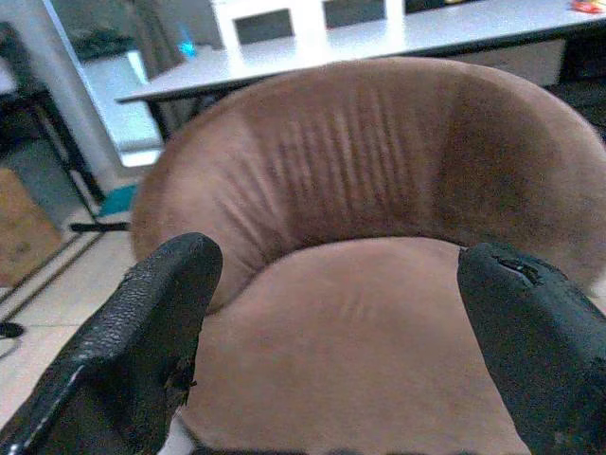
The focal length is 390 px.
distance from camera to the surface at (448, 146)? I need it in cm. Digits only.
72.6

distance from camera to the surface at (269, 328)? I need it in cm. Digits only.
65.8

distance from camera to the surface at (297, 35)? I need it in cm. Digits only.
136.1

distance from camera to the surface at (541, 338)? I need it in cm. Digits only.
6.8

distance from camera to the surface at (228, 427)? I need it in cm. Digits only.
55.4

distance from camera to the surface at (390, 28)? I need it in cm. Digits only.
114.8

